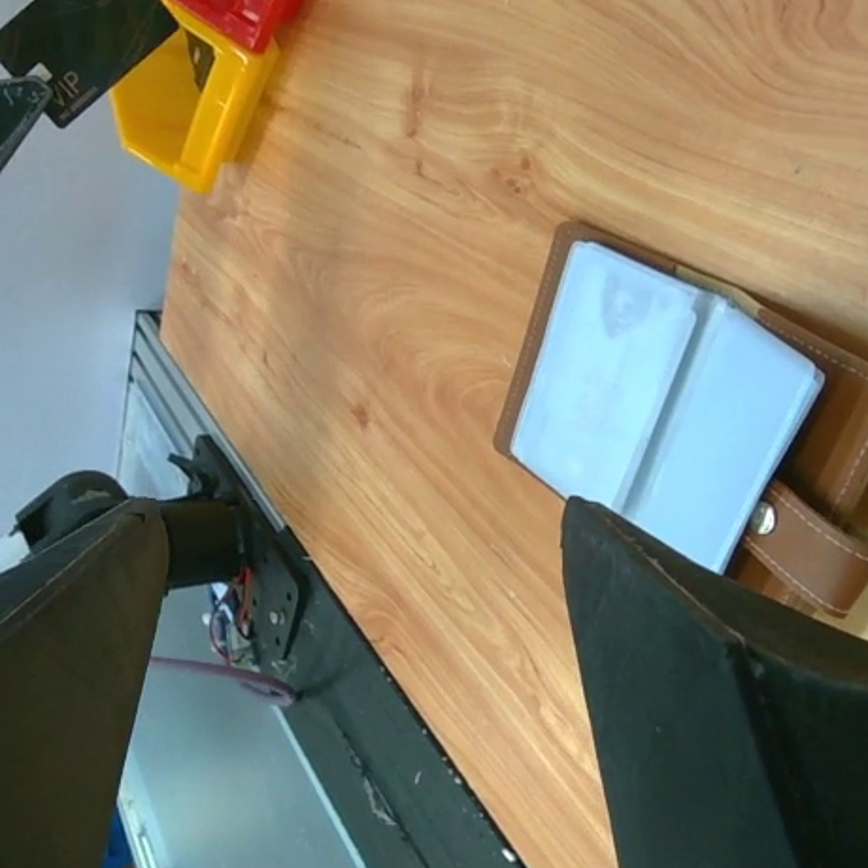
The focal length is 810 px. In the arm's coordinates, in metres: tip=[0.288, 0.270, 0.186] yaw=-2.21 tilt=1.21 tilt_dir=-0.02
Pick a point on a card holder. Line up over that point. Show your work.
Card holder: at (806, 561)
Going straight down, the gripper lands at: (792, 476)
Error right in the image: about 0.004 m
Error up in the image: about -0.023 m
Image right, in the arm's axes = (cos(yaw), sin(yaw)) = (cos(-2.21), sin(-2.21)) = (-0.597, -0.803)
Image up, in the arm's axes = (-sin(yaw), cos(yaw)) = (0.803, -0.597)
Move = error right * image right + error up * image up = 0.004 * (-0.597, -0.803) + (-0.023) * (0.803, -0.597) = (-0.021, 0.011) m
Target = tip + move = (0.288, 0.270) + (-0.021, 0.011) = (0.267, 0.281) m
Length of the move = sqrt((-0.021)^2 + 0.011^2) = 0.024 m
Lined up to begin with (within 0.02 m)? 0.024 >= 0.02, so no
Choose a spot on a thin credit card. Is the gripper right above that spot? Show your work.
Thin credit card: at (89, 29)
Going straight down, the gripper lands at: (792, 476)
Error right in the image: about -0.369 m
Error up in the image: about 0.250 m
Image right, in the arm's axes = (cos(yaw), sin(yaw)) = (cos(-2.21), sin(-2.21)) = (-0.597, -0.803)
Image up, in the arm's axes = (-sin(yaw), cos(yaw)) = (0.803, -0.597)
Move = error right * image right + error up * image up = -0.369 * (-0.597, -0.803) + 0.250 * (0.803, -0.597) = (0.421, 0.147) m
Target = tip + move = (0.288, 0.270) + (0.421, 0.147) = (0.709, 0.417) m
Length of the move = sqrt(0.421^2 + 0.147^2) = 0.446 m
Lined up (within 0.02 m)? 0.446 >= 0.02, so no
